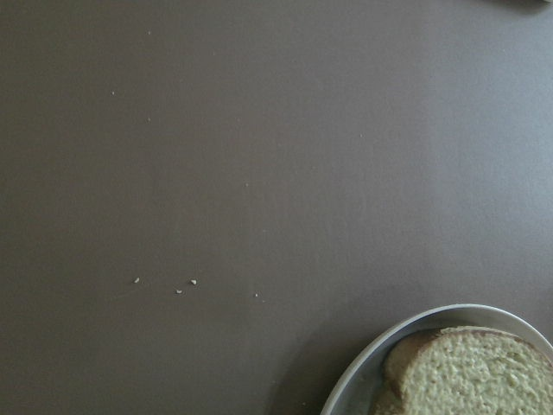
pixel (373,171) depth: 25.6 centimetres.
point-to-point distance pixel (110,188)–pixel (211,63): 9.0 centimetres.
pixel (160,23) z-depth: 22.2 centimetres.
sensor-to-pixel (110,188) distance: 20.4 centimetres.
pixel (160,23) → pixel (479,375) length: 25.4 centimetres.
